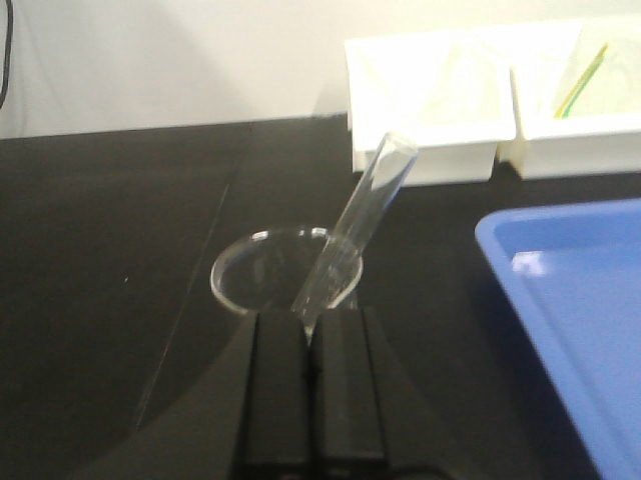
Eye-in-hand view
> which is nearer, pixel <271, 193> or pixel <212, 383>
That would be pixel <212, 383>.
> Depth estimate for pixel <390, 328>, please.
About 13.5 inches from the camera.
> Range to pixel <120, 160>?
I'd estimate 26.4 inches.
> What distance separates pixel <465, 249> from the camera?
Close to 16.2 inches.
